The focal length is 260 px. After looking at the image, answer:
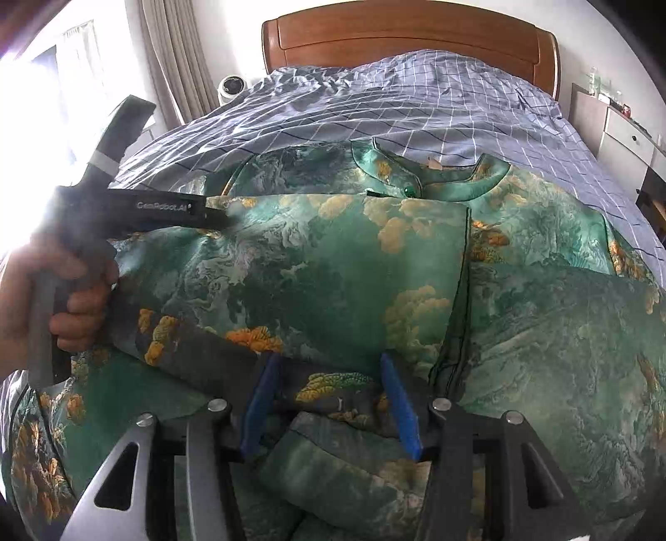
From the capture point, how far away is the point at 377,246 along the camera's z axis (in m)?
0.121

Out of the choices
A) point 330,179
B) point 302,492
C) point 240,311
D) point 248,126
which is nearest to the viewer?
point 302,492

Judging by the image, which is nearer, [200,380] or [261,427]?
[261,427]

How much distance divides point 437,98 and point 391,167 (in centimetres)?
79.0

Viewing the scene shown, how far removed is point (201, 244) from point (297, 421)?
12.4 centimetres

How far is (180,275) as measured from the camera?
0.140 m

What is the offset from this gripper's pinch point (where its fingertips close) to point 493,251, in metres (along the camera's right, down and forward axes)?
(0.099, -0.058, 0.002)

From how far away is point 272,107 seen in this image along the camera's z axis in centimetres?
65.4

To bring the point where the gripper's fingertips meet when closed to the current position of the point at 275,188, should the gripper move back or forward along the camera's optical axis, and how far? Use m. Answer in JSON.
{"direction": "forward", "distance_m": 0.083}

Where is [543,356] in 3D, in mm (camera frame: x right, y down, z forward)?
(106, 34, 90)

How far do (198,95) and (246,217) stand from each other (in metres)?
2.325

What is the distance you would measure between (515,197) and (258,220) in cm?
21.0

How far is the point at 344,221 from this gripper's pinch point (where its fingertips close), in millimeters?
72

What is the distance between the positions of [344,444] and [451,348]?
0.060 meters

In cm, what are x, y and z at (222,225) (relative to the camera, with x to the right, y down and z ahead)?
(-7.2, -4.2, 16.1)

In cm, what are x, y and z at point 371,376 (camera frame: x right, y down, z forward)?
(1.9, 3.8, 10.5)

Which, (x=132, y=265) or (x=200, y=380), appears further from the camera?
(x=132, y=265)

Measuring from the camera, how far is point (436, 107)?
21.12 inches

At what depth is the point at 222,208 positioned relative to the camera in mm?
175

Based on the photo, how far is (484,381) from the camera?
94 millimetres

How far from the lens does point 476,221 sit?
0.160 metres

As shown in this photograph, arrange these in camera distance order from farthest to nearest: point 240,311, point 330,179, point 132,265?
point 330,179 → point 132,265 → point 240,311

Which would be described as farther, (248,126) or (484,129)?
(248,126)

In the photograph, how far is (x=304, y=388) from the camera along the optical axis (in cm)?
10.2

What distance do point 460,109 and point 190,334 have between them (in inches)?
31.78

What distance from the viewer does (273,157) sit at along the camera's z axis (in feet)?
0.772

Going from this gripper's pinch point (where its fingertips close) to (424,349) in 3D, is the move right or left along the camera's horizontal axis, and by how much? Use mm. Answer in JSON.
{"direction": "right", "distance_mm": 38}
